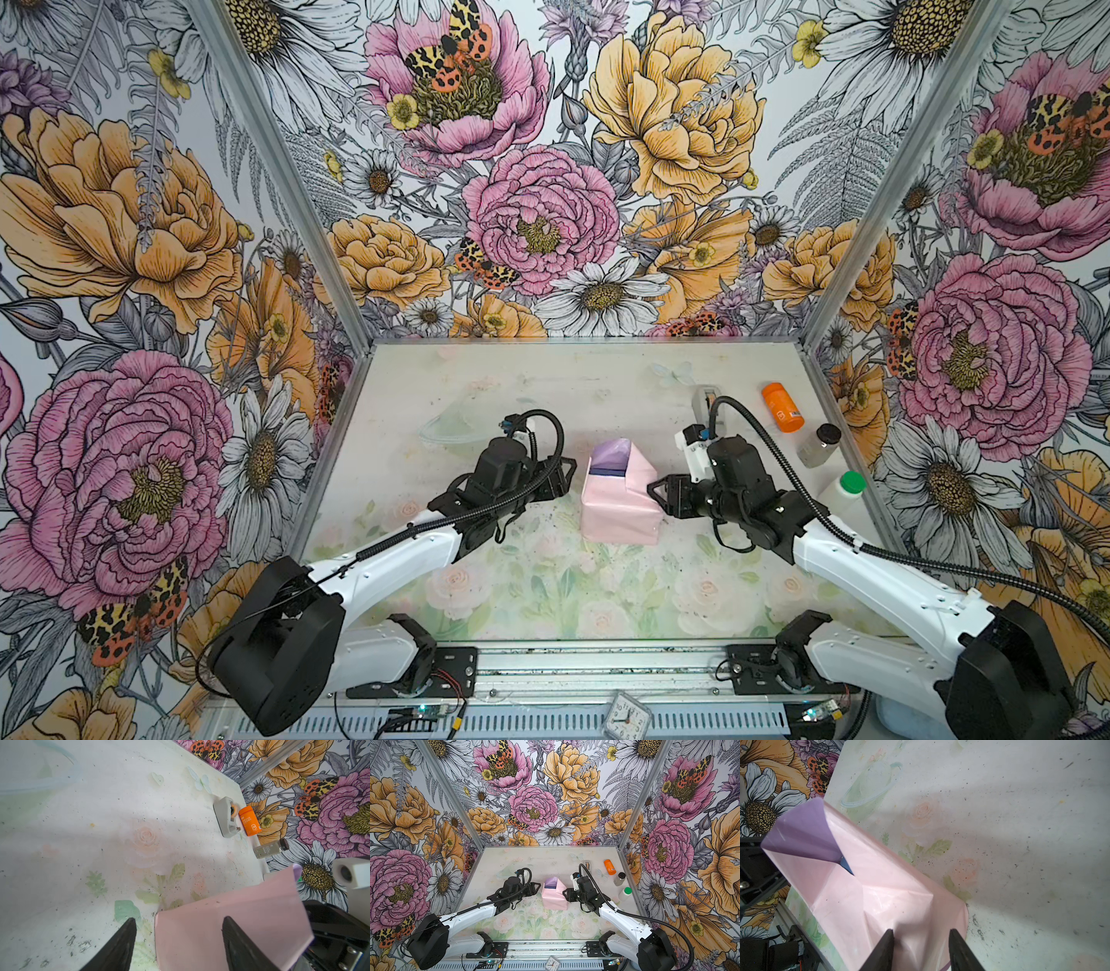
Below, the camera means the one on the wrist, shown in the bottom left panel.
Along where the gripper points, the separation between its tips and the grey tape dispenser at <226, 818> is 351 mm.
Measured sideways from the fingers, the position of the grey tape dispenser at <226, 818> is 151 mm to the right.
